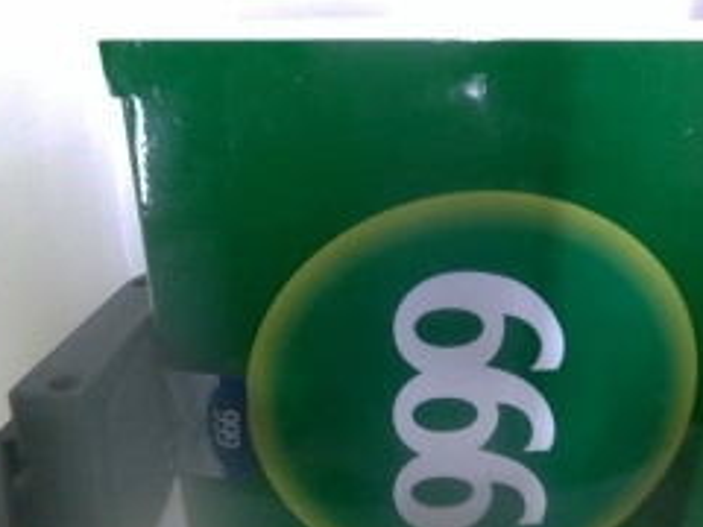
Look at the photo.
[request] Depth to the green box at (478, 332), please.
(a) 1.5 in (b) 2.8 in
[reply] (b) 2.8 in
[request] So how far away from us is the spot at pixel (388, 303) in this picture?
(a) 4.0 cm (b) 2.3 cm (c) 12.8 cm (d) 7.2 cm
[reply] (d) 7.2 cm
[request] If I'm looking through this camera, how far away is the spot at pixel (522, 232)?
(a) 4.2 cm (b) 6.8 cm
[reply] (b) 6.8 cm
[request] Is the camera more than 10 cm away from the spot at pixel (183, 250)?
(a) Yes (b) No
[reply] (b) No
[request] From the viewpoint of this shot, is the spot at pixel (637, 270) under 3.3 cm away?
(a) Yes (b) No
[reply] (b) No
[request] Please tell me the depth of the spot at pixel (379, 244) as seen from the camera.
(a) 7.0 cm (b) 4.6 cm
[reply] (a) 7.0 cm
